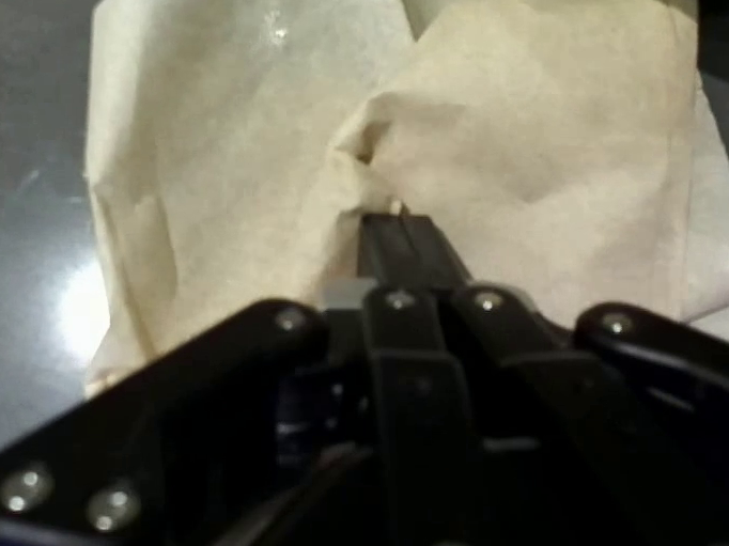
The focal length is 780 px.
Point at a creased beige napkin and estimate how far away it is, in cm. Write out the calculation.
Position in the image: (517, 93)
Edge pixels: (85, 151), (714, 118)
Apparent size = √((714 - 85)² + (151 - 118)²) = 630 px
Real size ≈ 14.7 cm
Depth = focal length · real size / apparent size = 780 · 14.7 / 630 = 18.2 cm
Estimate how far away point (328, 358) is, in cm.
12.2
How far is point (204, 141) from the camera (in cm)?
19.1
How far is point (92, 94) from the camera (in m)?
0.194
